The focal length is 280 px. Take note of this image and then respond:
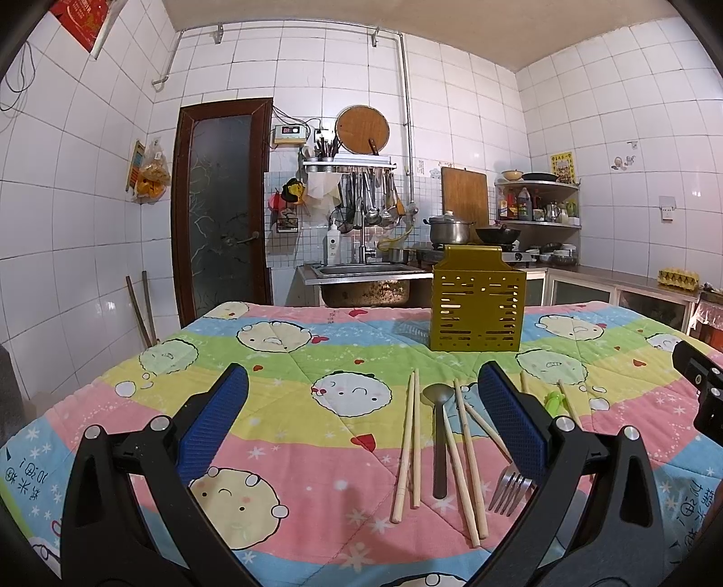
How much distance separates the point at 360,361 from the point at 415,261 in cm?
140.6

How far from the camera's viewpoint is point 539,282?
1.568 meters

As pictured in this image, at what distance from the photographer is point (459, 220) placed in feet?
5.025

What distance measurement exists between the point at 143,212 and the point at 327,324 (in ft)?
5.493

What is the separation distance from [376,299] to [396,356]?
0.931 meters

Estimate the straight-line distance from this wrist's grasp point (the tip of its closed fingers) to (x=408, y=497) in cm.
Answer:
12.6

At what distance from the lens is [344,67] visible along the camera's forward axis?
1546 mm

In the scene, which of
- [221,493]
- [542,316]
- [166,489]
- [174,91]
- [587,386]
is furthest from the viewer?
[174,91]

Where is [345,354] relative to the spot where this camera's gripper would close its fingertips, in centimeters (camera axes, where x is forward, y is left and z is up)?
(28.5, 2.4, -6.7)

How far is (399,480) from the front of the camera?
0.572 feet

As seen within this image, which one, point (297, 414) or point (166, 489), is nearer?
point (166, 489)

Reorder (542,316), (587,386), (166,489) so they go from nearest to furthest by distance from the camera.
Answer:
(166,489)
(587,386)
(542,316)

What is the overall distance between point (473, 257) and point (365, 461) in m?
0.381

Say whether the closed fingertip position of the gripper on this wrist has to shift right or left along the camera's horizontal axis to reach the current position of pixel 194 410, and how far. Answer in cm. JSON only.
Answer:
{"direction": "left", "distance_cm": 5.2}

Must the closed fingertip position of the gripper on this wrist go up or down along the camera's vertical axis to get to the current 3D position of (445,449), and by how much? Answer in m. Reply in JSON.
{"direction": "down", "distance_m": 0.108}

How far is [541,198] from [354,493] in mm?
2437

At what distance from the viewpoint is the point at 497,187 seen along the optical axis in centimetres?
202.4

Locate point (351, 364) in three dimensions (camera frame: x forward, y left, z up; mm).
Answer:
(385, 14, -108)

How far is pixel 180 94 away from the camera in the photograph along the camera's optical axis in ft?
4.144

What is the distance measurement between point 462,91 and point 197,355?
99.57 inches

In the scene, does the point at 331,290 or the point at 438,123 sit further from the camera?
the point at 438,123

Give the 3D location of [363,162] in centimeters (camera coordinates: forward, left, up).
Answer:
(164.7, -0.9, 79.0)

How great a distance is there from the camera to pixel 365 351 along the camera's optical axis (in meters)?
0.426

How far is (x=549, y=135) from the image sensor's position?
71.46 inches

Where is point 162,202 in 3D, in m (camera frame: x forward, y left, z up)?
(1.394, 1.274, 0.544)

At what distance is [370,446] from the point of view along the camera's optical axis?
8.70 inches

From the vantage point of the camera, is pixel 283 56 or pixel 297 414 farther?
pixel 283 56
